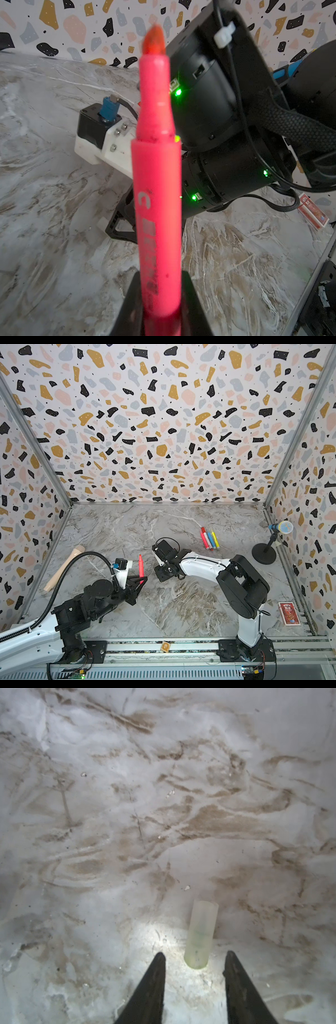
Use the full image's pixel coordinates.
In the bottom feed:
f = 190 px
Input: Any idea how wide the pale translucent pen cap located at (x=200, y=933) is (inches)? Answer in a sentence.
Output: The span of the pale translucent pen cap located at (x=200, y=933) from edge to edge is 0.6in.
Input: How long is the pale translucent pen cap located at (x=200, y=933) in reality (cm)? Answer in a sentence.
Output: Lengthwise, the pale translucent pen cap located at (x=200, y=933) comes in at around 4.3cm.
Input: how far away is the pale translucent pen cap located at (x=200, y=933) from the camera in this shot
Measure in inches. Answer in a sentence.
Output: Relative to the camera, the pale translucent pen cap located at (x=200, y=933) sits at a depth of 4.8in.
